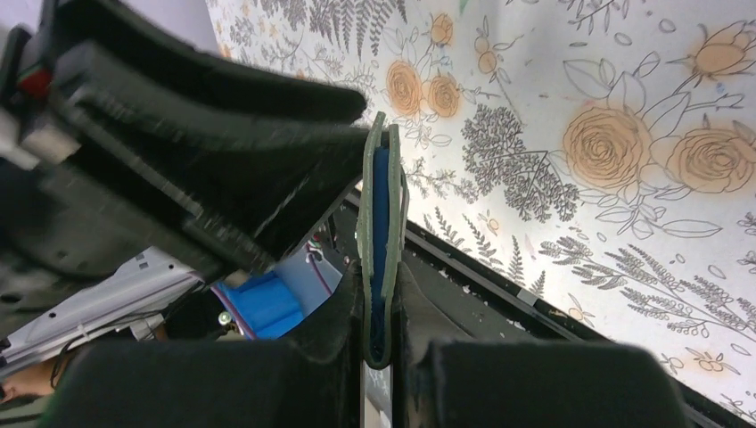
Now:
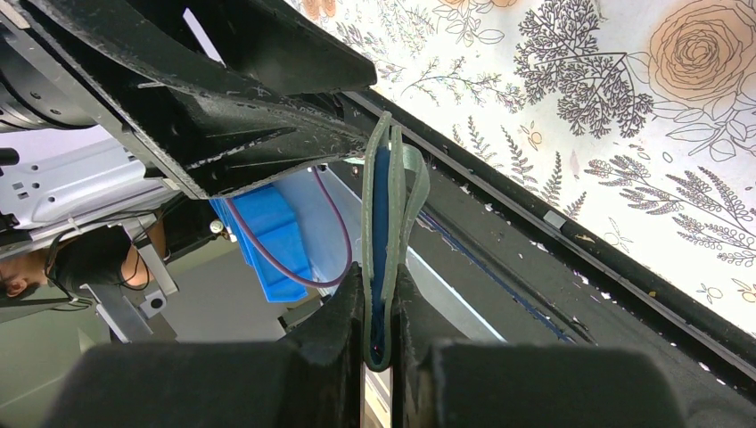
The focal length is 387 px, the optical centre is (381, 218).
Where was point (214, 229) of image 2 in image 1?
[222, 321]
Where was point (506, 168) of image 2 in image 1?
[474, 252]
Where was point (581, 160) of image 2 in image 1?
[534, 242]
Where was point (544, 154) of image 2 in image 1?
[502, 238]
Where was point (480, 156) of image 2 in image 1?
[450, 242]
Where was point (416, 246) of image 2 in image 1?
hidden
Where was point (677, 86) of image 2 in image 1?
[592, 176]
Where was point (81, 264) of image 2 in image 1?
hidden
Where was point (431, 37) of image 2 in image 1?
hidden
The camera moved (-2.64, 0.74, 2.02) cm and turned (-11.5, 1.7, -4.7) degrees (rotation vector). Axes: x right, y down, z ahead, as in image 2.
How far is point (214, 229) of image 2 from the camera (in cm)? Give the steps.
In image 1: (222, 321)
Lens distortion: small
Without the rotation = (222, 321) rotated by (11.5, -1.7, 4.7) degrees = (209, 228)
Parallax in x = 209 - 214 = -5 px, too small to triangulate
Depth by eye ≈ 141.3 cm
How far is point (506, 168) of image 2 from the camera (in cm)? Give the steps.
In image 1: (474, 252)
Lens distortion: small
Without the rotation = (474, 252) rotated by (11.5, -1.7, 4.7) degrees = (462, 181)
Parallax in x = 462 - 506 = -44 px
Pixels from centre = 462 - 381 = 81 px
Depth = (focal length · move right - pixels from centre · move ahead) / parallax = (387 · (-2.64) - 81 · 2.02) / (-44) = (-1021.68 - 163.62) / (-44) = -1185.3 / (-44) = 26.9 cm
